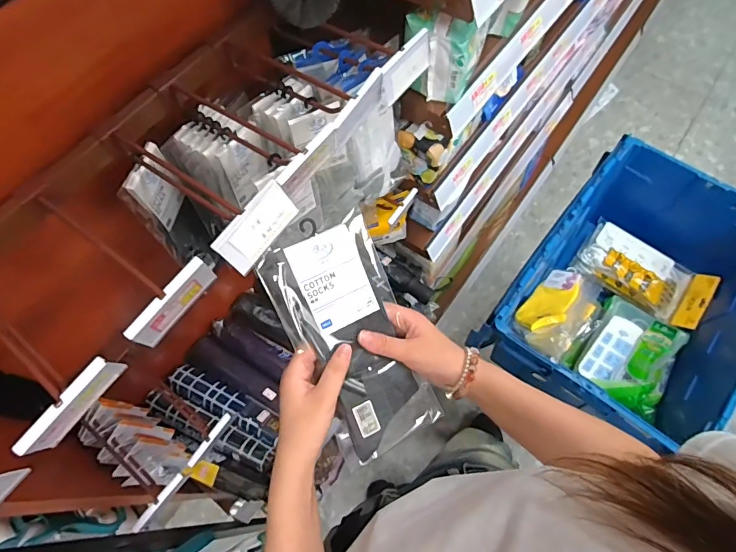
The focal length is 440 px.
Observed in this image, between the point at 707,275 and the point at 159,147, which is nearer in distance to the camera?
the point at 159,147

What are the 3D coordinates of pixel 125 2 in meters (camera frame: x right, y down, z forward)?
(-0.259, -0.292, 0.470)

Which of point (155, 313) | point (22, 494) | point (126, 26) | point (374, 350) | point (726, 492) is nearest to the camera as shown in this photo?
point (726, 492)

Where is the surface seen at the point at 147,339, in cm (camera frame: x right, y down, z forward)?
(-18.3, 5.2, 36.6)

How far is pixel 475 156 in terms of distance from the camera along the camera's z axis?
0.81m

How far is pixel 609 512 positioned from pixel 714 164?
212.5cm

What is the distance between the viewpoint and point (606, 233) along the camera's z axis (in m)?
1.11

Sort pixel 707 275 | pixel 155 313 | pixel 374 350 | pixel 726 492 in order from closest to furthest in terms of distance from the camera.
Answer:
pixel 726 492, pixel 155 313, pixel 374 350, pixel 707 275

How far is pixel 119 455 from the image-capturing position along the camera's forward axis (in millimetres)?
612

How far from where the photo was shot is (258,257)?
408 millimetres

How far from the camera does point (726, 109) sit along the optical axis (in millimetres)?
1877

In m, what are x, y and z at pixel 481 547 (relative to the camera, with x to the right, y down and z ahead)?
(0.077, 0.185, 0.301)

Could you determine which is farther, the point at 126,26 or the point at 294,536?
the point at 126,26

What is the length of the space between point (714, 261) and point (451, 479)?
1.00 meters

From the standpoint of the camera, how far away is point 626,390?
2.906 ft

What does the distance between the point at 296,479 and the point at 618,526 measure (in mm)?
254

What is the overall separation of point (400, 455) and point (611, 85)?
1.75 meters

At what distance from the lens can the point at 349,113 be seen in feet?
1.42

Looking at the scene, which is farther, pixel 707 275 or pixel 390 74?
pixel 707 275

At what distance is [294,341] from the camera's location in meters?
0.42

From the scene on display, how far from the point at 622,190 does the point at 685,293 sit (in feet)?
0.96

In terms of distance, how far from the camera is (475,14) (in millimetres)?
454

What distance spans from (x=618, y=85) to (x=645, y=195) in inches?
45.20
